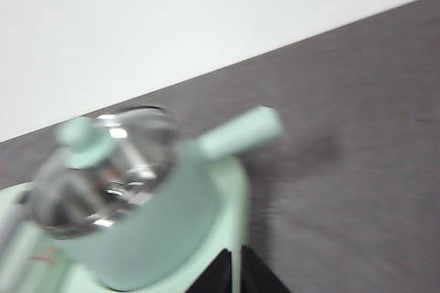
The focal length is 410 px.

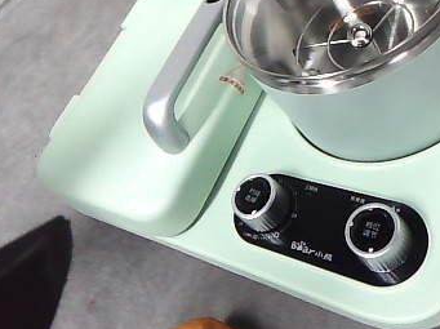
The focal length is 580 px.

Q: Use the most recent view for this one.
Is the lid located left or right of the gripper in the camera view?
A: Right.
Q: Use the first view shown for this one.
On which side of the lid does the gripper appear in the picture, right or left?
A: Right.
